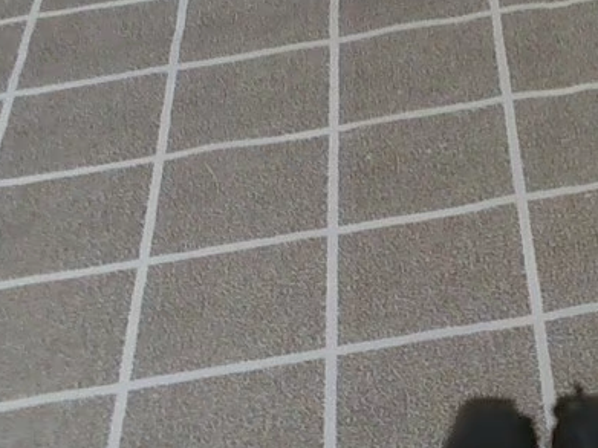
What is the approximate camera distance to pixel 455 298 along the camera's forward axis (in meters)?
0.32

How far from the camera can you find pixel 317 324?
32.2cm

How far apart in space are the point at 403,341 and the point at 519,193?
2.06 inches

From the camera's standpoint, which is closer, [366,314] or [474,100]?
[366,314]

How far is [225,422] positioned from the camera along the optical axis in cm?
30.7

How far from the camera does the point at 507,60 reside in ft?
1.24

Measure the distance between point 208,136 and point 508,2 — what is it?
9.5cm

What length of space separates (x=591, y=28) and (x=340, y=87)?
2.85 inches

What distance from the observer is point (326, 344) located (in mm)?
317

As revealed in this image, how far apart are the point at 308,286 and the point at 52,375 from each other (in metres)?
0.06

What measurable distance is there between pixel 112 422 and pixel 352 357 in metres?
0.05

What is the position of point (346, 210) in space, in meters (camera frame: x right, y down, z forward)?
(0.012, -0.003, 0.348)

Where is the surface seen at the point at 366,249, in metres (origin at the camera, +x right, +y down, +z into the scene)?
(0.016, 0.006, 0.335)

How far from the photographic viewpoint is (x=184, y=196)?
1.197ft

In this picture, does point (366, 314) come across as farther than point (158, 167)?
No

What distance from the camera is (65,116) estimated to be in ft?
1.31

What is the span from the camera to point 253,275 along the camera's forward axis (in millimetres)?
338

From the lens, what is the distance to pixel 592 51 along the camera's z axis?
1.219ft

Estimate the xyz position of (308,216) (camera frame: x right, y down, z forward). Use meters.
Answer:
(0.002, -0.002, 0.349)

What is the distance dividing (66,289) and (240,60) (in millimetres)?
92
